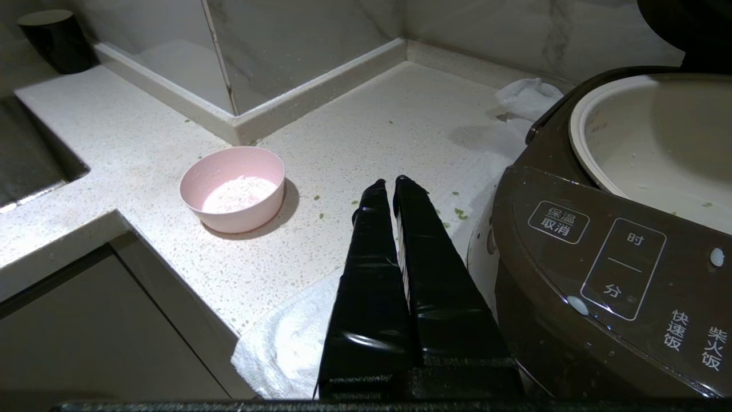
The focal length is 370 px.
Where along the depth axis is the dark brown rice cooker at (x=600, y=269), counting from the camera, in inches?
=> 5.7 in
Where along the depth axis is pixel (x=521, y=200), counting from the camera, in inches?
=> 6.9 in
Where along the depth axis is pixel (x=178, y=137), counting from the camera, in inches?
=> 22.3 in
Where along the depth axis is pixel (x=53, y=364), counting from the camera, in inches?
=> 19.8 in
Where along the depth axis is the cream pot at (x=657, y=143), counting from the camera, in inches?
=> 13.6 in
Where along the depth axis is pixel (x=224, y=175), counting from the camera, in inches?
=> 18.7 in
